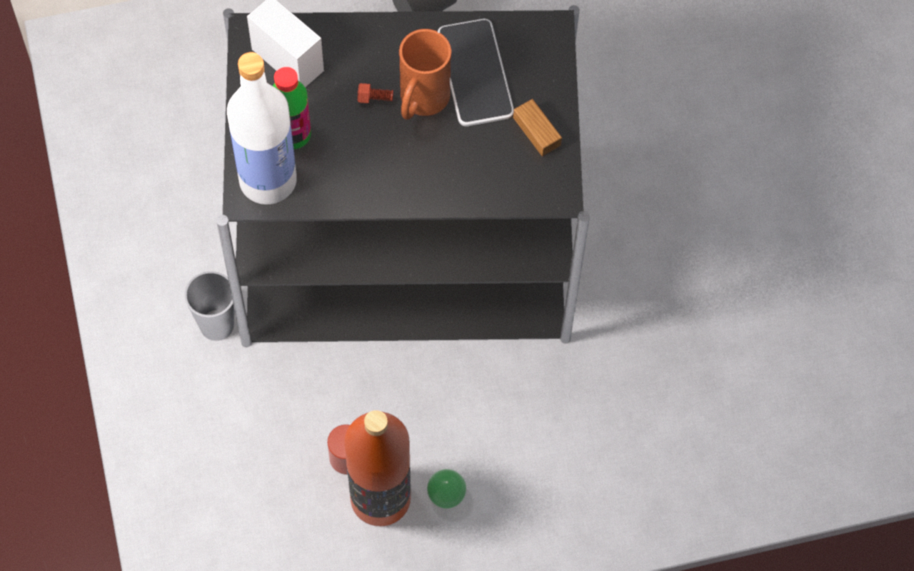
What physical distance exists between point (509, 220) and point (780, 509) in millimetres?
575

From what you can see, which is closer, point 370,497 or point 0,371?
point 370,497

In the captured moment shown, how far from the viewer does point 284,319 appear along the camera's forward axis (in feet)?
10.45

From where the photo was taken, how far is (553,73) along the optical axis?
114.09 inches

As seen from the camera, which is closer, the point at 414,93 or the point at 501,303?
the point at 414,93

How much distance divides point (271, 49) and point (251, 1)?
23.45 inches

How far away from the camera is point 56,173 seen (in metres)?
3.29

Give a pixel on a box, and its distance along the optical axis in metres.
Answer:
(285, 41), 2.812 metres

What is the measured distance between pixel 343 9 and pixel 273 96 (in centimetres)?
82.5

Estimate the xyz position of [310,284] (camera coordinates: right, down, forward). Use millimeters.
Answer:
(-206, -2, 2989)

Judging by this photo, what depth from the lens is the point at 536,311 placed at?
319.7 cm

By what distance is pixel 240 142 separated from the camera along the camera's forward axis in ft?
8.75

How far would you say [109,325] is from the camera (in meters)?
3.19

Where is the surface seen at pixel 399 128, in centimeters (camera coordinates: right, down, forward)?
(-7.7, -21.2, 285.9)

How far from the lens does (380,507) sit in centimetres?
298.3

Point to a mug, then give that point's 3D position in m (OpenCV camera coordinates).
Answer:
[424, 73], at (-0.042, -0.276, 2.766)

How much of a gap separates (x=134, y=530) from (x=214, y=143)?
637mm

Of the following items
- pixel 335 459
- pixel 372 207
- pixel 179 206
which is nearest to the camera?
pixel 372 207

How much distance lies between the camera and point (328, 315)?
3.19 meters
